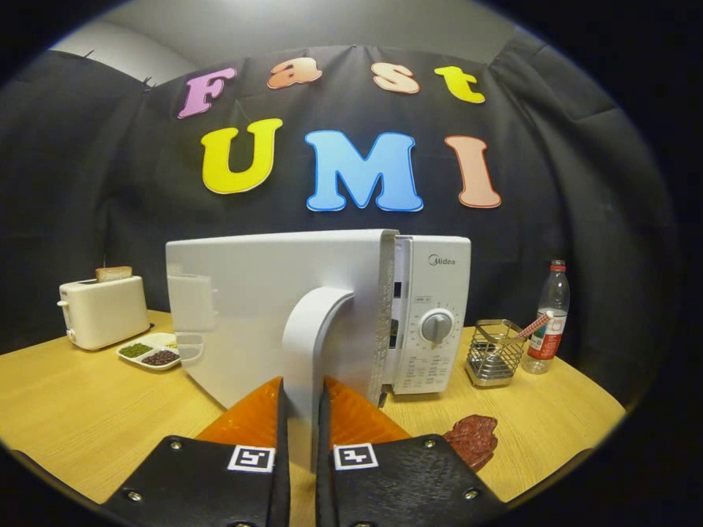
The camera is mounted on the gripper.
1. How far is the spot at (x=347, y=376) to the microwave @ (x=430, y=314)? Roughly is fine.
Approximately 17 cm
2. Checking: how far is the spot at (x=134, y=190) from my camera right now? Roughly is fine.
Approximately 70 cm
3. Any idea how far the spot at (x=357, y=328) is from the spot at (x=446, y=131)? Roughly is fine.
Approximately 88 cm
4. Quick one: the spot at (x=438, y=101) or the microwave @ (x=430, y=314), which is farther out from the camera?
The spot at (x=438, y=101)
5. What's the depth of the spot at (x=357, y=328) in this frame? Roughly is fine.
Approximately 12 cm
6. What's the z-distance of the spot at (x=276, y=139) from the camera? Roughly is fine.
Approximately 73 cm
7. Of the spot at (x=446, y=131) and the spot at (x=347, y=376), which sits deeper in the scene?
The spot at (x=446, y=131)
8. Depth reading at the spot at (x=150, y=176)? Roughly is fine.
Approximately 72 cm
